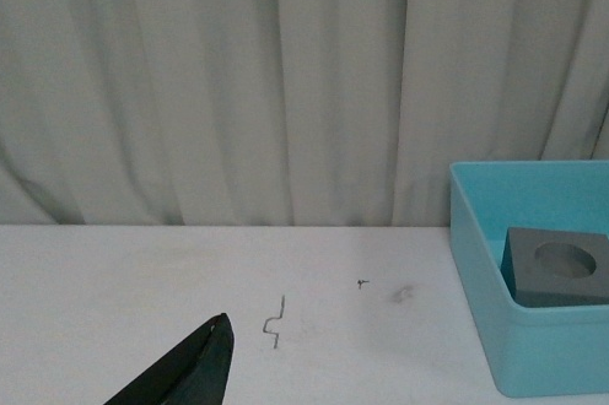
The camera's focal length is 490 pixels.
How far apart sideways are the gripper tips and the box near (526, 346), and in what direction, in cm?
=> 10.0 cm to the right
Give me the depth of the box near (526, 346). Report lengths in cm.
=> approx. 35.7 cm
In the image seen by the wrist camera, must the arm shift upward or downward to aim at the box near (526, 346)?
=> down
